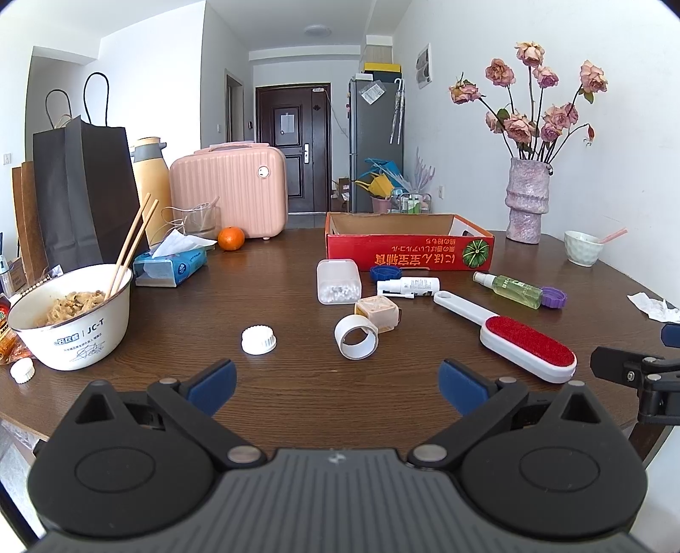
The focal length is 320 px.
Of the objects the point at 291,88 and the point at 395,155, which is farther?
the point at 291,88

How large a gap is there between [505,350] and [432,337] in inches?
3.74

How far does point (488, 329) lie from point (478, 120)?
1549 mm

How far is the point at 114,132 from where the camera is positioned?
0.465 metres

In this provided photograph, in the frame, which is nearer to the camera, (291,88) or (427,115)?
(427,115)

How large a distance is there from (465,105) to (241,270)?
1689mm

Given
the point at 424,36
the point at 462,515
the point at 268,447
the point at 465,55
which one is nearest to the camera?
the point at 462,515

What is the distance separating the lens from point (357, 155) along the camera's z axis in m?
3.175

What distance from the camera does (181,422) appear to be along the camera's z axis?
0.067 m

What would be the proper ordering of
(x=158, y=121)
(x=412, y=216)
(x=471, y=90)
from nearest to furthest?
(x=471, y=90) < (x=412, y=216) < (x=158, y=121)

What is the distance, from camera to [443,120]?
1951 millimetres

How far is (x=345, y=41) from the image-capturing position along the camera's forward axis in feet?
11.772

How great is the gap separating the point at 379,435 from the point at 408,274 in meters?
0.378

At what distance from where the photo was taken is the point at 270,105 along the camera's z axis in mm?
4385

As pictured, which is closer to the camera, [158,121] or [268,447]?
[268,447]

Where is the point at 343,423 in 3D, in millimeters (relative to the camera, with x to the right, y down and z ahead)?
(4, 122, 259)

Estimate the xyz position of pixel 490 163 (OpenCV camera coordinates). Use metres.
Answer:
(0.763, -0.603, 1.390)

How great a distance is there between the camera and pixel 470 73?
4.626 feet

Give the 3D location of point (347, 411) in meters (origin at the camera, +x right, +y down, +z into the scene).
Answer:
(0.008, 0.116, 0.274)

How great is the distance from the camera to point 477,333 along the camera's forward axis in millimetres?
388

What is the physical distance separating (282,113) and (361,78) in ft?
6.686

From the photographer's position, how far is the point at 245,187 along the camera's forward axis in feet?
2.433

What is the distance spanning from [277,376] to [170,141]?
3.076 metres
